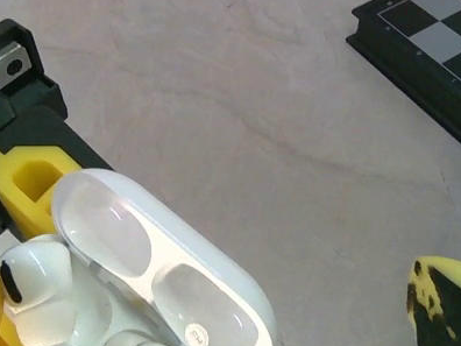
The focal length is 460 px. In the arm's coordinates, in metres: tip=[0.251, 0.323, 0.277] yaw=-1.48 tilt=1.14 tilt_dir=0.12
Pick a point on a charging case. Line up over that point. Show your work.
Charging case: at (162, 277)
Spot straight below the gripper: (204, 282)
Offset right in the image ≈ -0.009 m
Offset up in the image ≈ 0.003 m
Image right, in the arm's axes = (cos(yaw), sin(yaw)) = (cos(-1.48), sin(-1.48)) = (0.091, -0.996)
Image up, in the arm's axes = (-sin(yaw), cos(yaw)) = (0.996, 0.091)
Move = offset right · image right + offset up · image up = -0.009 · (0.091, -0.996) + 0.003 · (0.996, 0.091) = (0.002, 0.009) m
New position = tip + move = (0.251, 0.323) + (0.002, 0.009) = (0.253, 0.332) m
Distance to move = √(0.002² + 0.009²) = 0.009 m
Lined up before moving (within 0.02 m)? 0.009 < 0.02, so yes
